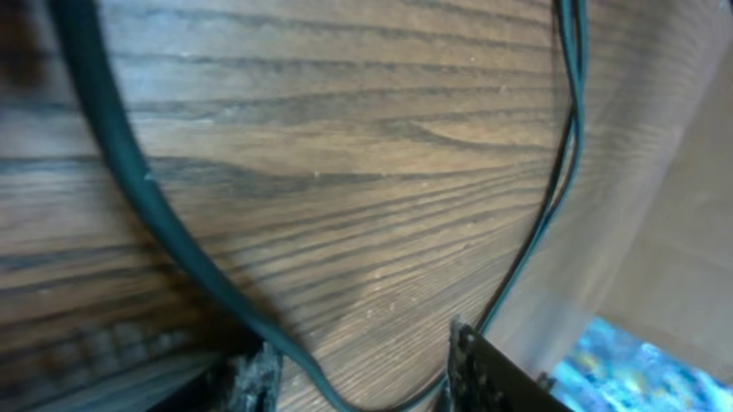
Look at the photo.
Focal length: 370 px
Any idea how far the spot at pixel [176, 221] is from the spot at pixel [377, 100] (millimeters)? 52
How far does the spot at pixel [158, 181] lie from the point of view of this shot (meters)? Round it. 0.06
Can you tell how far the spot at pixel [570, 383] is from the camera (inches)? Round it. 38
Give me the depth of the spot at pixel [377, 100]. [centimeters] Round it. 9
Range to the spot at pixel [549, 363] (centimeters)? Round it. 55
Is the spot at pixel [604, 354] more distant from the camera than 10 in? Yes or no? Yes
